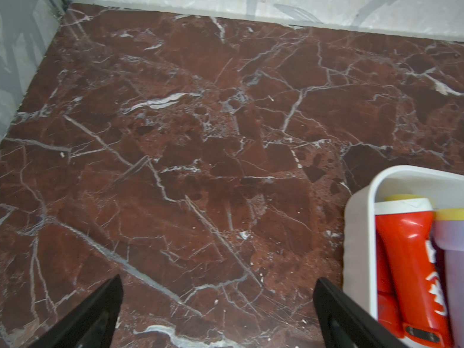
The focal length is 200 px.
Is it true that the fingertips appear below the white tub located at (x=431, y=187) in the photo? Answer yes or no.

Yes.

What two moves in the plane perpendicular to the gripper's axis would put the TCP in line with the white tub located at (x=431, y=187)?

Right: 9.8 inches, down: 1.0 inches.

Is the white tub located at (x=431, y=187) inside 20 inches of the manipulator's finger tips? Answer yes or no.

Yes.

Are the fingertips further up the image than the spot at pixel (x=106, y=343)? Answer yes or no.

Yes.

